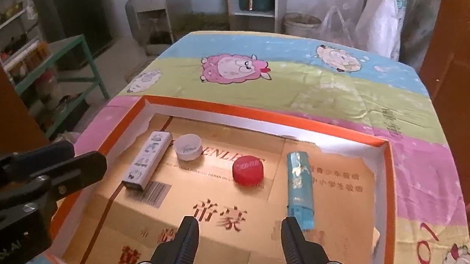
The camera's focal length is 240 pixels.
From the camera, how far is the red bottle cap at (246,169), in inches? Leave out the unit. 8.6
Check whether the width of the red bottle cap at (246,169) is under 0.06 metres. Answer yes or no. Yes
